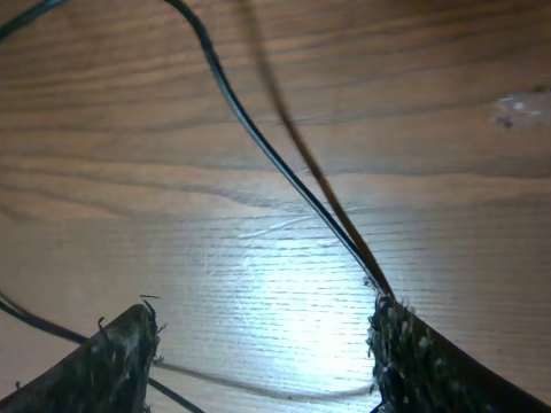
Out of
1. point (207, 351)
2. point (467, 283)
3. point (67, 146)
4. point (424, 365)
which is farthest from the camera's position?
point (207, 351)

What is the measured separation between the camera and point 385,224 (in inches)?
7.69

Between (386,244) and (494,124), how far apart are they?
0.074 metres

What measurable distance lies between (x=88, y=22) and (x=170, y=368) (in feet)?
0.749

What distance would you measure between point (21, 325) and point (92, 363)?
0.930ft

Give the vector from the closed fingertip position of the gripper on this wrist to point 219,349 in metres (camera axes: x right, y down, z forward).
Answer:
(-0.031, 0.061, 0.151)

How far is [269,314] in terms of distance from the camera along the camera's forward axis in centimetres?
22.9

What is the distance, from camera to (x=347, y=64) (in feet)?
0.575

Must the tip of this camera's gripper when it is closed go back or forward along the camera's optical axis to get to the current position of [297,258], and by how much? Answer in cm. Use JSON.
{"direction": "forward", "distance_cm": 11.8}

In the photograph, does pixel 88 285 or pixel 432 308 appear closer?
pixel 432 308

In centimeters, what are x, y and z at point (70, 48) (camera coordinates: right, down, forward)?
(-11.6, -8.9, 20.2)

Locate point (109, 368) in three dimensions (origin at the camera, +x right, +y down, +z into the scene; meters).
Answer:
(-0.033, 0.032, 0.072)

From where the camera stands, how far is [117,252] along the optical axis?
0.788ft

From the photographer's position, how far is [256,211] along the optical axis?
209 millimetres

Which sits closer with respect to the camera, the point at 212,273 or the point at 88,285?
the point at 212,273

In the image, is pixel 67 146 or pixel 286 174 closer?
pixel 286 174

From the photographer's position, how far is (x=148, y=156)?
21.2 cm

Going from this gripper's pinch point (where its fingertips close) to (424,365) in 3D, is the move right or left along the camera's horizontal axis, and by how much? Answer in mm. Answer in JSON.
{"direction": "right", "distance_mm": 33}

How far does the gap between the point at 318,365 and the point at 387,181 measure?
123mm

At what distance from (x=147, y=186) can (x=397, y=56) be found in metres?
0.151

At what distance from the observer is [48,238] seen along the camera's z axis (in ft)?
0.819

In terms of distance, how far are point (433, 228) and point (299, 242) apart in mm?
69

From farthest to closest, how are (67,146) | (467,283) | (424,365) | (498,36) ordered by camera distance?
(67,146) → (467,283) → (498,36) → (424,365)

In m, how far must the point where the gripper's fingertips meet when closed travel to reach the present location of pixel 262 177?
0.118

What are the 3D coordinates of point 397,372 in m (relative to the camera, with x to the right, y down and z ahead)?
(0.022, 0.030, 0.069)

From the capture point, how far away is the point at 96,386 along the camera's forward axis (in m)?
0.067

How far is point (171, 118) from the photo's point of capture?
0.664 ft
